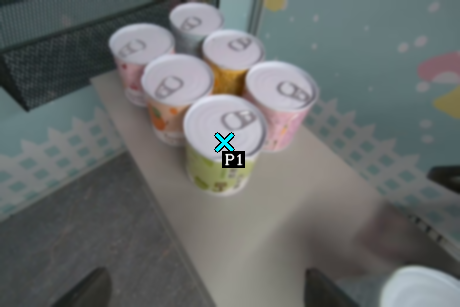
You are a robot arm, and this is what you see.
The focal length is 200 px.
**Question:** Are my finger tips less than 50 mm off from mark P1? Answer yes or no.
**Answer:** no

